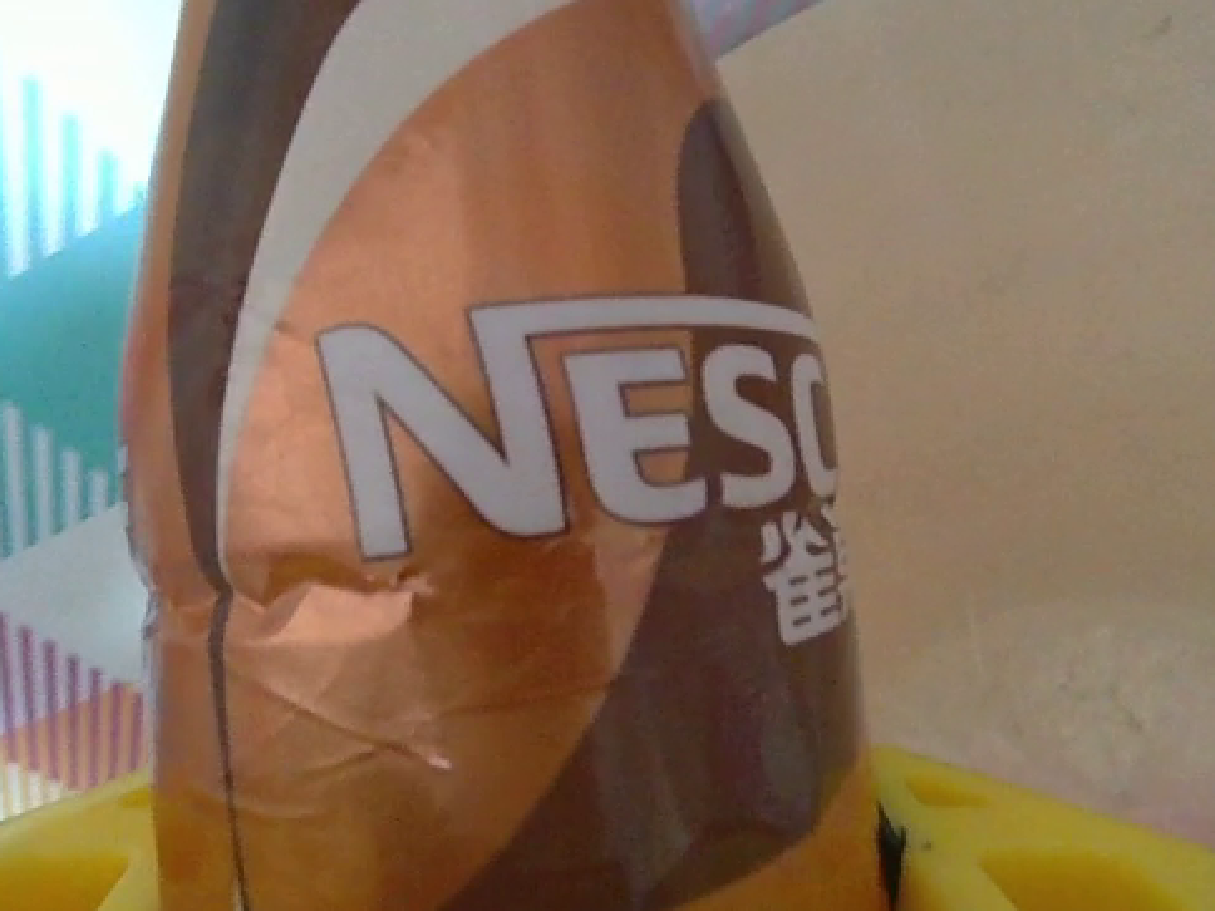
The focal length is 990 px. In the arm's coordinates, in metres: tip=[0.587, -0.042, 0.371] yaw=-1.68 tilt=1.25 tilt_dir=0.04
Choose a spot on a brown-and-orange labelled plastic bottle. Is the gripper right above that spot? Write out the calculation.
Brown-and-orange labelled plastic bottle: at (500, 447)
Going straight down, the gripper lands at: (553, 796)
Offset right in the picture ≈ 0.018 m (as if seen from straight overhead; perspective puts the point's pixel left of the landing spot)
Offset up in the picture ≈ 0.001 m
Picture right, in the arm's axes = (cos(yaw), sin(yaw)) = (cos(-1.68), sin(-1.68)) = (-0.109, -0.994)
Picture up, in the arm's axes = (-sin(yaw), cos(yaw)) = (0.994, -0.109)
Move = offset right · picture right + offset up · picture up = 0.018 · (-0.109, -0.994) + 0.001 · (0.994, -0.109) = (-0.001, -0.018) m
Goal = tip + move = (0.587, -0.042) + (-0.001, -0.018) = (0.586, -0.060) m
Length of the move = √((-0.001)² + (-0.018)²) = 0.018 m
Lined up (within 0.02 m)? 0.018 < 0.02, so yes
